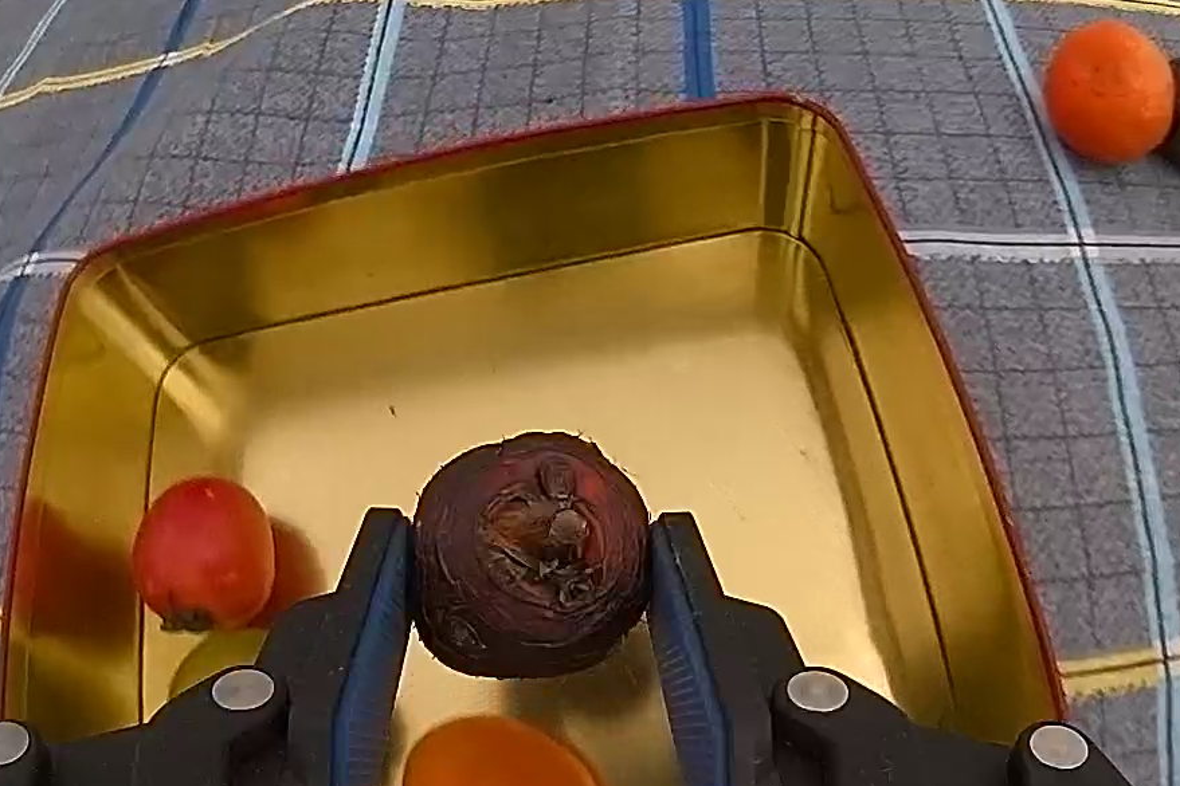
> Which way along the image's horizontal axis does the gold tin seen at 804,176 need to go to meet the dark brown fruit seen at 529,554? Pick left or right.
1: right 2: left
2
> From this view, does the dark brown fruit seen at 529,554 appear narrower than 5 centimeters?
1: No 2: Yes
2
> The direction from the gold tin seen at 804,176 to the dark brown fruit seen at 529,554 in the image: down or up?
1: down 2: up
1
